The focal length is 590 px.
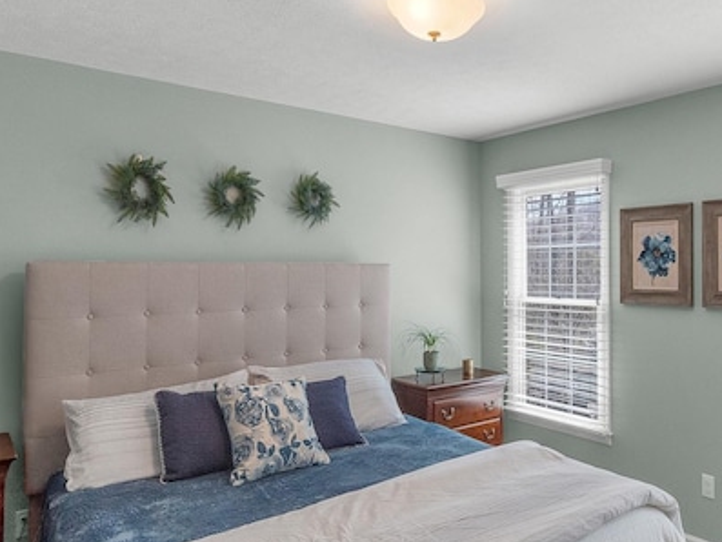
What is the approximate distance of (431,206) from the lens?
13.8 feet

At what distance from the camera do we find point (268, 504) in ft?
7.11

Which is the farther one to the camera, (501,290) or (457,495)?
(501,290)

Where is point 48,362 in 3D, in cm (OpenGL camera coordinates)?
(-135, -40, -279)

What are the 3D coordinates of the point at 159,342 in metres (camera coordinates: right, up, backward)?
(-0.98, -0.35, -3.06)

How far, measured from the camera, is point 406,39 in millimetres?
2528

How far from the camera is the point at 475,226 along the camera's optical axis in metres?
4.45

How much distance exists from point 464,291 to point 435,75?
1.86 m

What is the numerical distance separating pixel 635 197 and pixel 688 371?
1.04m

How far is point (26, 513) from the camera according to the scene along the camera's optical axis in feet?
9.43

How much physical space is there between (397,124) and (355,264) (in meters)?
1.04

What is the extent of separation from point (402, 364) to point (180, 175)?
1.87 metres

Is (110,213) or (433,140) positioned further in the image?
(433,140)

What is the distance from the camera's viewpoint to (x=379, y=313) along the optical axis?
12.3 feet

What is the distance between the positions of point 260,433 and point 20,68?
201cm

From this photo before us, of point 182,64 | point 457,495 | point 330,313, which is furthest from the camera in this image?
point 330,313

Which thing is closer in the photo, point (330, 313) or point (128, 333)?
point (128, 333)

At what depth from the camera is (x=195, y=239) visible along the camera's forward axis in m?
3.34

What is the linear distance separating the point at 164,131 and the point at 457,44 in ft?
5.29

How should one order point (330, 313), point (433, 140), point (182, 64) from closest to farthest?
point (182, 64), point (330, 313), point (433, 140)

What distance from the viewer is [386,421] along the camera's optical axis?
313cm

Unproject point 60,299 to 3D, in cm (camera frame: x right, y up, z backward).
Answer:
(-131, -12, -281)

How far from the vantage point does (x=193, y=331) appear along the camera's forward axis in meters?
3.15
